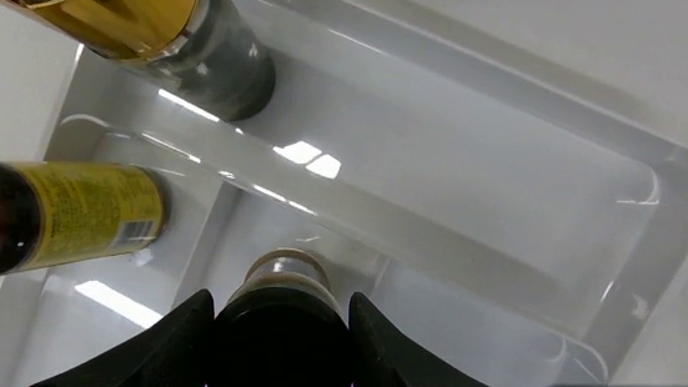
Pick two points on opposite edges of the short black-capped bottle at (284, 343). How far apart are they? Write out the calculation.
True size: about 3.6 cm
Opposite edges: (209, 343), (350, 343)
Size in pixels = 350 - 209 = 141 px
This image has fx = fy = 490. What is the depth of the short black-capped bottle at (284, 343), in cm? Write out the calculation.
Distance from the camera = focal length * true size / size in pixels = 490 * 3.6 / 141 = 12.5 cm
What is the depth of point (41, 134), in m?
0.263
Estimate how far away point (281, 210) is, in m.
0.246
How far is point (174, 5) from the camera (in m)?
0.122
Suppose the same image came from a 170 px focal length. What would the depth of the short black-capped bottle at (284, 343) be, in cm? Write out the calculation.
Distance from the camera = focal length * true size / size in pixels = 170 * 3.6 / 141 = 4.3 cm
